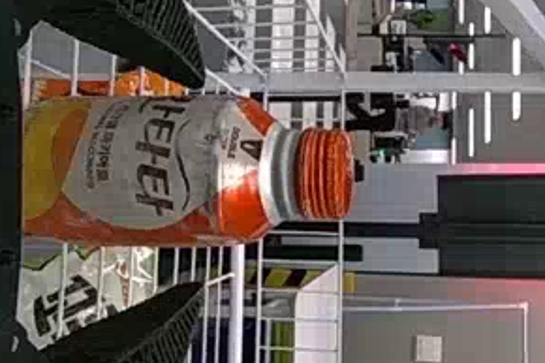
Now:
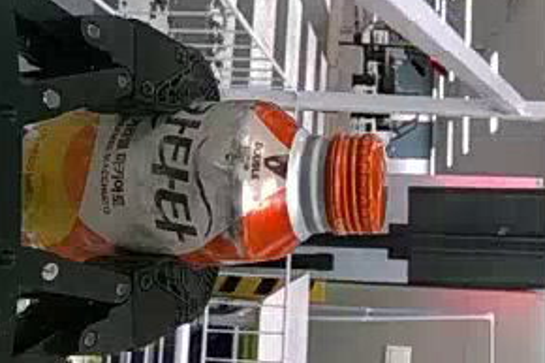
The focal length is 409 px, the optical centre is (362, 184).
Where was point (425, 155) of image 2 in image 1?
[445, 145]
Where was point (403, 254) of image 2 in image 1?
[433, 244]
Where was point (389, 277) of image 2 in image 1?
[419, 267]
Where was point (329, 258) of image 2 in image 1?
[359, 249]
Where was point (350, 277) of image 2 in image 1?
[379, 268]
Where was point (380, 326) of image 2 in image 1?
[409, 316]
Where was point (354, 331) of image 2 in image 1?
[384, 322]
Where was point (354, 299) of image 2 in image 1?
[383, 290]
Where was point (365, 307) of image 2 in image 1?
[394, 298]
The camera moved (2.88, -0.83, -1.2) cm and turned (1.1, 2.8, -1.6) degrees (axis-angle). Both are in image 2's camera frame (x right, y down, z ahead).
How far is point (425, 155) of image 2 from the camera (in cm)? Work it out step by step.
Match in image 1: (445, 145)
Lens distortion: small
Without the rotation = (445, 145) rotated by (-1.1, -2.8, 1.6) degrees = (425, 155)
Shift in x = 425 - 425 = 0 px, too small to triangulate
Estimated depth ≈ 927.6 cm
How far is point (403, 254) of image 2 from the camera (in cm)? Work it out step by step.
Match in image 1: (433, 244)
Lens distortion: small
Without the rotation = (433, 244) rotated by (-1.1, -2.8, 1.6) degrees = (411, 253)
Shift in x = 411 - 403 = 8 px, too small to triangulate
Estimated depth ≈ 126.2 cm
